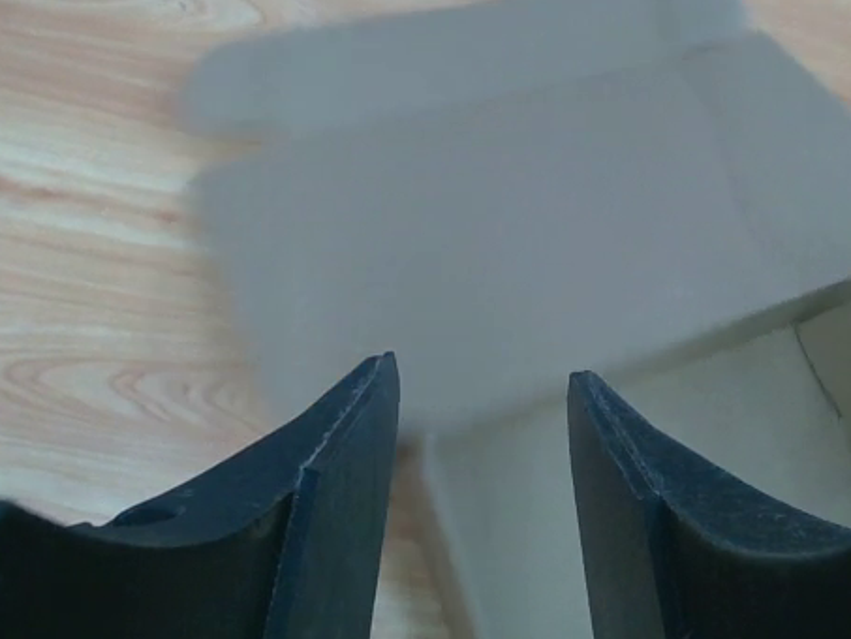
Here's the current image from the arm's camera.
Please estimate the fingertips' distance from the formed cardboard box seen at 519,192. In centimeters, please. 28.1 centimetres
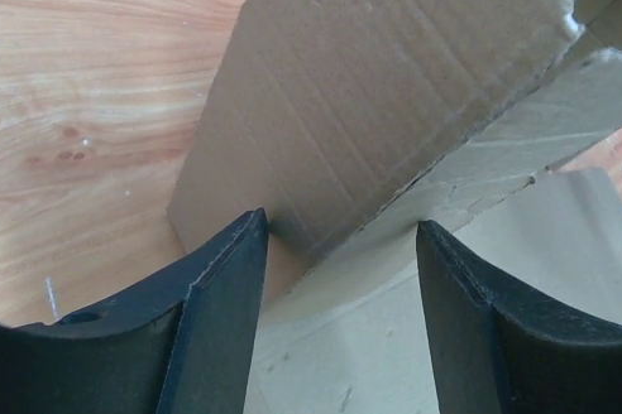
Please estimate the fingertips' distance from the cardboard seen at 457,20. In centimeters, please. 8.0 centimetres
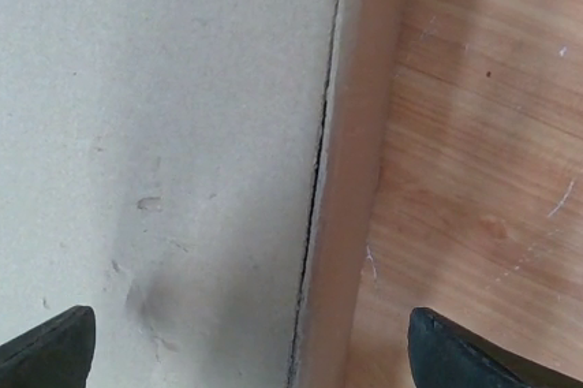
Please estimate the fingertips' distance from the formed cardboard box seen at 126,120. In centimeters, please. 6.1 centimetres
